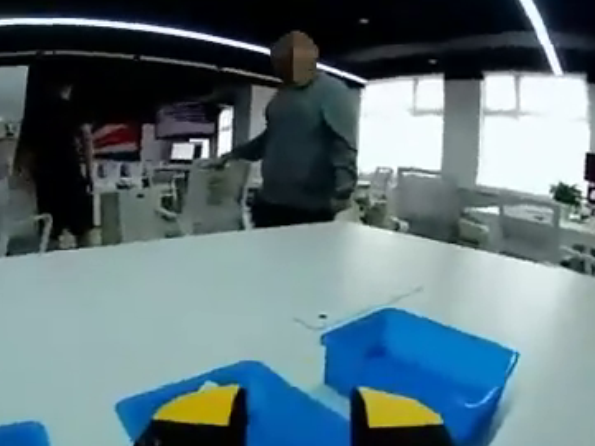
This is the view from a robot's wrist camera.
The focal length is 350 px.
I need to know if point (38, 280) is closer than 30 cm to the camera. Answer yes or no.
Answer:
no
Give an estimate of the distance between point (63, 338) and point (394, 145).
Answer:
That's roughly 502.7 cm.
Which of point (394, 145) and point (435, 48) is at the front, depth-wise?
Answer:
Point (435, 48), by the look of it.
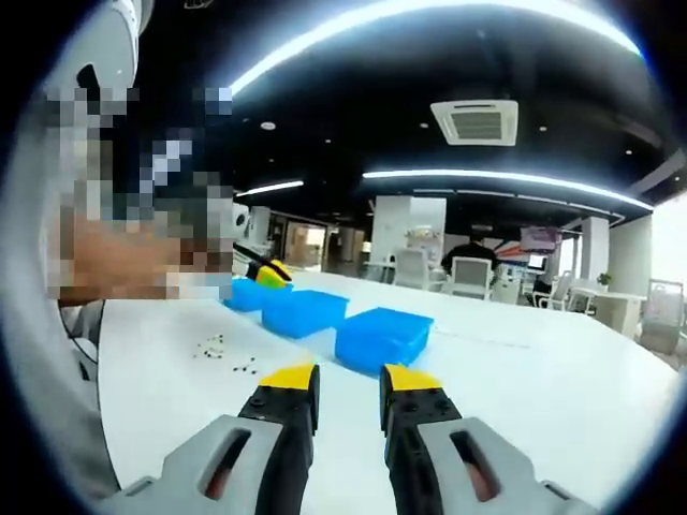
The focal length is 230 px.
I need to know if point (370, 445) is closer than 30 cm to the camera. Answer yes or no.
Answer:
yes
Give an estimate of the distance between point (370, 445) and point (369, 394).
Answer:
That's roughly 8.6 cm.
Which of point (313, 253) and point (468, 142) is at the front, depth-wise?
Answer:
Point (468, 142), by the look of it.
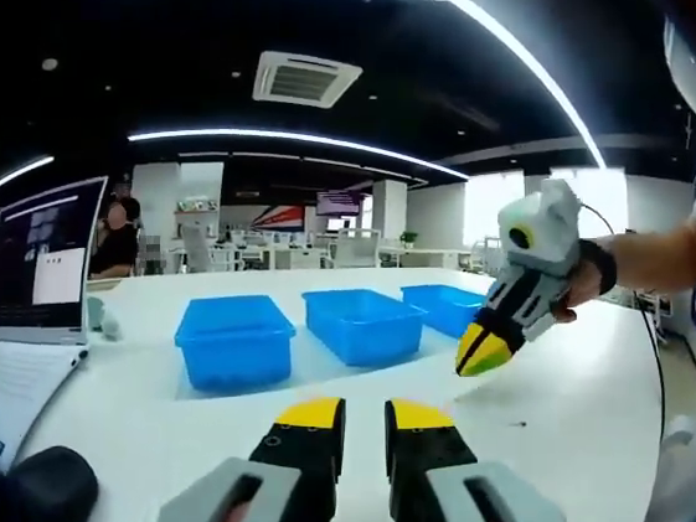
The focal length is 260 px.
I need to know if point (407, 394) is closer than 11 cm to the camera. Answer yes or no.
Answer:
no
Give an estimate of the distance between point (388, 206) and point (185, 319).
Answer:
That's roughly 506.1 cm.
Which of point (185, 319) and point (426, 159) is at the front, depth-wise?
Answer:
Point (185, 319), by the look of it.
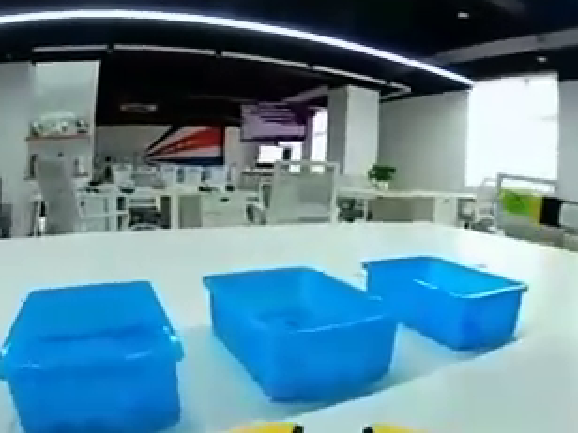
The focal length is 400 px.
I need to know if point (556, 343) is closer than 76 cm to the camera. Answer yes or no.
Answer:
yes
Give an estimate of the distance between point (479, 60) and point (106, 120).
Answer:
That's roughly 489.9 cm.
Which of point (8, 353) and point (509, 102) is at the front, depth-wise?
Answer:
Point (8, 353), by the look of it.
